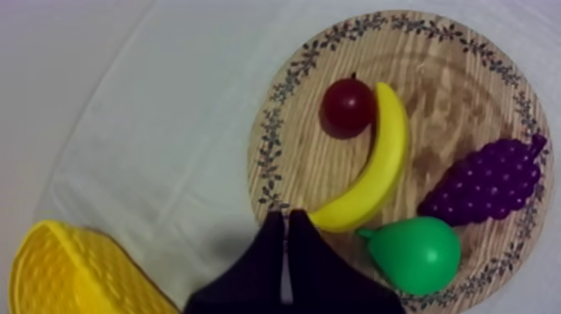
Of the two, the nearby pear and the banana, the farther is the banana.
From the image, the width of the small red fruit is estimated at 5.3 cm.
The small red fruit is at a depth of 28.2 cm.
